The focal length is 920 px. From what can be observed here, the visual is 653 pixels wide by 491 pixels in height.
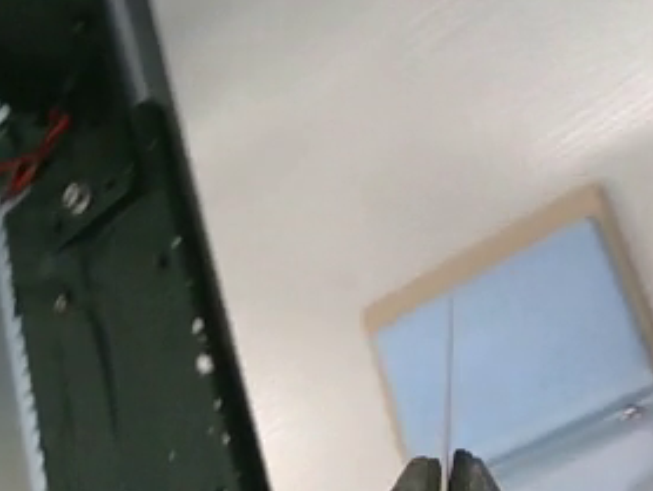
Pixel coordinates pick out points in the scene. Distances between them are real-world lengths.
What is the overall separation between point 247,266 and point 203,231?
0.043m

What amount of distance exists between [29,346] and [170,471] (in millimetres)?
122

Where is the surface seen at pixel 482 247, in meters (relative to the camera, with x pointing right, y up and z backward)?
(0.057, -0.001, -0.333)

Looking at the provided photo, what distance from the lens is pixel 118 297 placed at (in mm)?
455

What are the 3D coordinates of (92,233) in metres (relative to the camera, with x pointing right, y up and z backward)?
(-0.112, 0.004, -0.476)

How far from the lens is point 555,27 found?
337mm

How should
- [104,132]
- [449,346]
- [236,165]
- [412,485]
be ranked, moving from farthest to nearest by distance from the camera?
[104,132] → [236,165] → [449,346] → [412,485]

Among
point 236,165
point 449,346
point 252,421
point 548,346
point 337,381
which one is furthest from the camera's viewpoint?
point 236,165

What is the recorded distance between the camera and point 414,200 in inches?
14.17

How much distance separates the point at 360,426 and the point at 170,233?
14.5 cm

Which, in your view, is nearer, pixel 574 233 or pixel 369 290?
pixel 574 233

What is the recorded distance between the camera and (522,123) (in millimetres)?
336

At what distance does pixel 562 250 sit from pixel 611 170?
32 mm

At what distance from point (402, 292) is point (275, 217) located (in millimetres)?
80

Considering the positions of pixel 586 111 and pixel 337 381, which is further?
pixel 337 381

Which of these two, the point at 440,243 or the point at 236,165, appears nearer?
the point at 440,243

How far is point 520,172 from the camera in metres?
0.332

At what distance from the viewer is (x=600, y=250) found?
30.2 centimetres

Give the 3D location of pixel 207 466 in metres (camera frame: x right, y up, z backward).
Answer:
(-0.050, -0.094, -0.396)

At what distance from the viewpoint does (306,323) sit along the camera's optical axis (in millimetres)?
381

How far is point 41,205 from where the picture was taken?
50.3 centimetres

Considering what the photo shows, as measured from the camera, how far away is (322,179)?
39.3 cm

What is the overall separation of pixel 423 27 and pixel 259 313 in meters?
0.136
